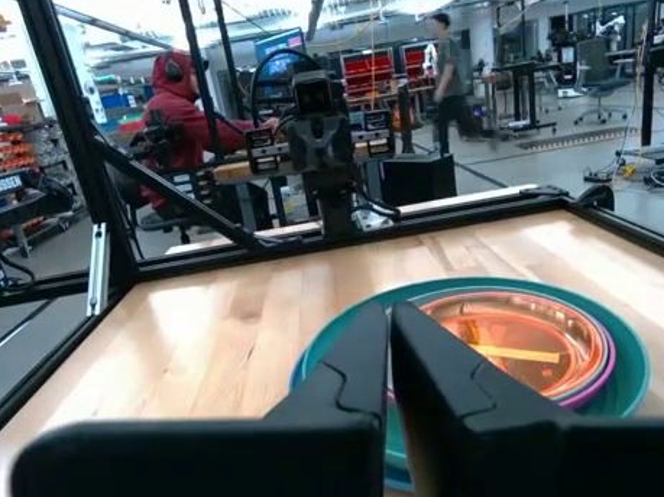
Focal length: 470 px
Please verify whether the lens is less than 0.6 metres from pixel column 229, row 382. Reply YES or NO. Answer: YES
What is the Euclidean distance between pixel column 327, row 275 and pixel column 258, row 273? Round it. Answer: 0.11 metres
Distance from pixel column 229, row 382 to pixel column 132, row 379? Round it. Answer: 0.11 metres
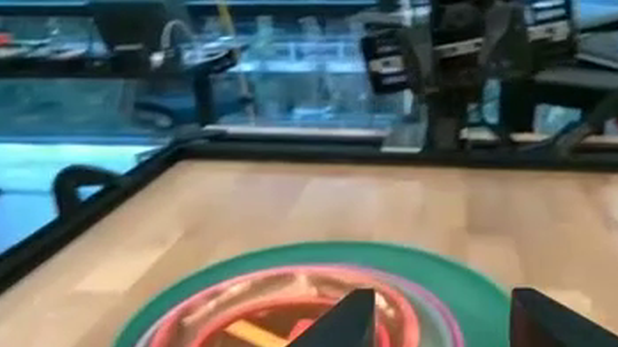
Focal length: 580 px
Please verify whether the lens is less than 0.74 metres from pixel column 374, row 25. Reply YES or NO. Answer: YES
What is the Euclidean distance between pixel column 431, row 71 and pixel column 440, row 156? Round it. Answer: 0.27 metres
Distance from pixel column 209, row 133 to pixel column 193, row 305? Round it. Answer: 0.50 metres
